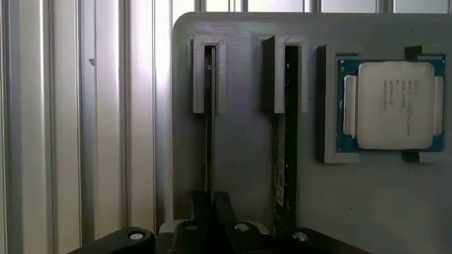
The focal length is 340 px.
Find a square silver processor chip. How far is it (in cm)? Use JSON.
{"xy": [394, 89], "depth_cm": 16.1}
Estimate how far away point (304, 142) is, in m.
0.174
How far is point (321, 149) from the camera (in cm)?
17.0
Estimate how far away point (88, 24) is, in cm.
18.1
